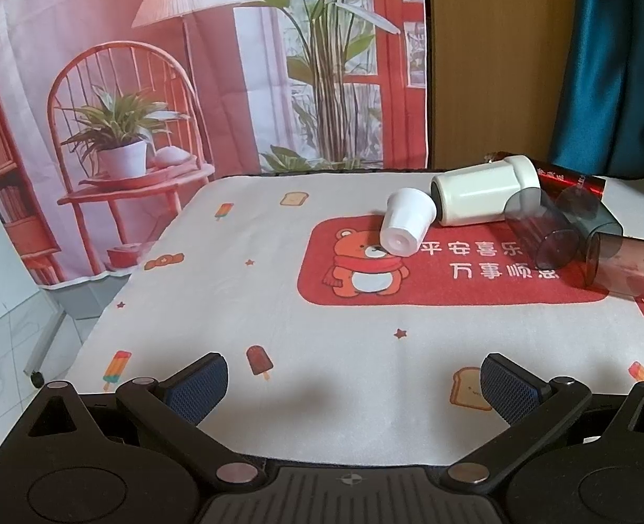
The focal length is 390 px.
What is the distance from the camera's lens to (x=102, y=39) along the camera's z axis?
24.83 inches

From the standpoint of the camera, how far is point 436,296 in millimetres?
402

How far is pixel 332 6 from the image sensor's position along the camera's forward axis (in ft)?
2.120

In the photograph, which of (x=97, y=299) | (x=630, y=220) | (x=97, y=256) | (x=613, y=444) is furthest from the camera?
(x=97, y=299)

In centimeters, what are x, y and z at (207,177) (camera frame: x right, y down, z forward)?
(-26.3, -19.2, 86.1)

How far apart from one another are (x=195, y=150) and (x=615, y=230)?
2.638 ft

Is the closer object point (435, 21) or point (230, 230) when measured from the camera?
point (230, 230)

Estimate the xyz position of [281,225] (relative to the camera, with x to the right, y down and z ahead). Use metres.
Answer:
(-0.057, -0.051, 0.548)

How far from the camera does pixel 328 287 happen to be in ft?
1.420

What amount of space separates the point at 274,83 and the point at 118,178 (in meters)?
0.431

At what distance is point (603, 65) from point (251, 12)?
2.099ft

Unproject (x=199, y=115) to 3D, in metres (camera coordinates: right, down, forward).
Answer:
(-0.265, -0.311, 0.772)

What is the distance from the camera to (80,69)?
2.176 feet

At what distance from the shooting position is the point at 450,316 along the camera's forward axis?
378mm

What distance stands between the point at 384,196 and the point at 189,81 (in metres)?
0.482

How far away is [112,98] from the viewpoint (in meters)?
0.718

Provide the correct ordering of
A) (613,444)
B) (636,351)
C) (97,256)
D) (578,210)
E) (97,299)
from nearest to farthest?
(613,444)
(636,351)
(578,210)
(97,256)
(97,299)

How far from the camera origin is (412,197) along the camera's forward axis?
455mm

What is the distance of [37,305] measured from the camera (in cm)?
124.5

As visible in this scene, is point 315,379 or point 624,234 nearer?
point 315,379

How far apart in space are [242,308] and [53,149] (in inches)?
29.29

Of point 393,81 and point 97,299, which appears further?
point 97,299

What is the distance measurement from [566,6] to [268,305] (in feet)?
2.109
